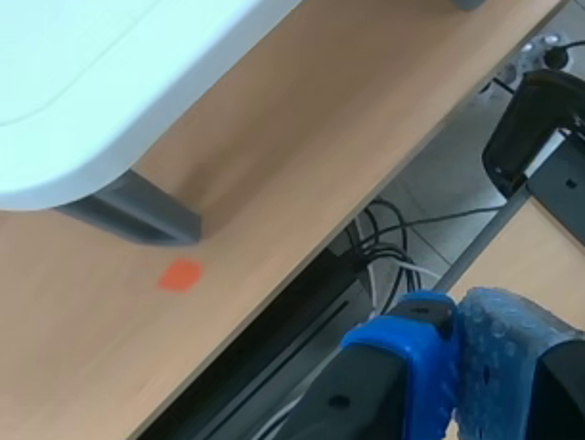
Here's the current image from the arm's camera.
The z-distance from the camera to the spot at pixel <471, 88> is 47.8 centimetres.
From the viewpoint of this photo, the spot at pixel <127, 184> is 34.4 centimetres away.
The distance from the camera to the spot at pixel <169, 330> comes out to 48.3 centimetres.
